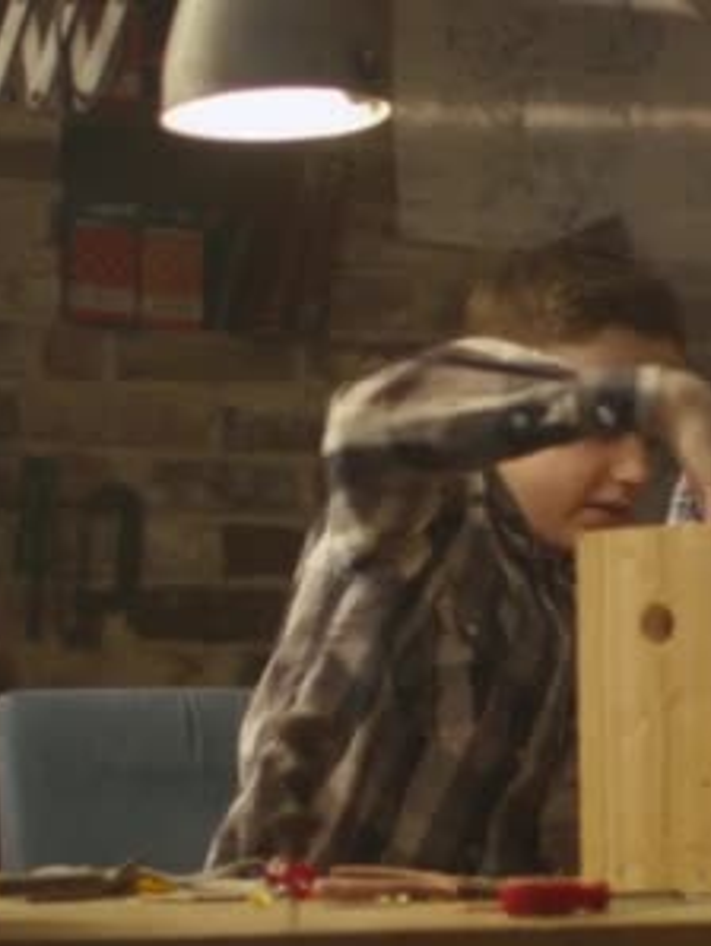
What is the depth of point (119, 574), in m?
3.336
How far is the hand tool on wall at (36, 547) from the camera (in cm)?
329.5
